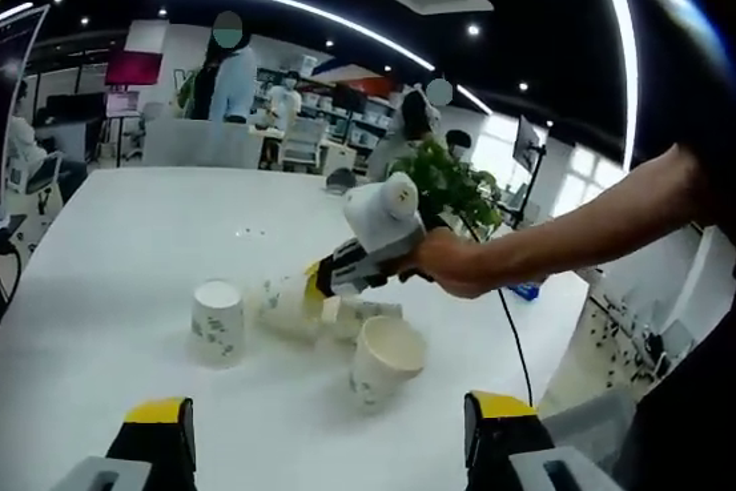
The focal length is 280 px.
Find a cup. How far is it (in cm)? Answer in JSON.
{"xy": [390, 347], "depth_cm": 28.1}
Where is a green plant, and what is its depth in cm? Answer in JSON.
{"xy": [449, 182], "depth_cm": 77.3}
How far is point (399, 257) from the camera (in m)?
0.295
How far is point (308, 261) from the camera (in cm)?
56.1
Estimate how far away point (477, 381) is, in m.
0.373
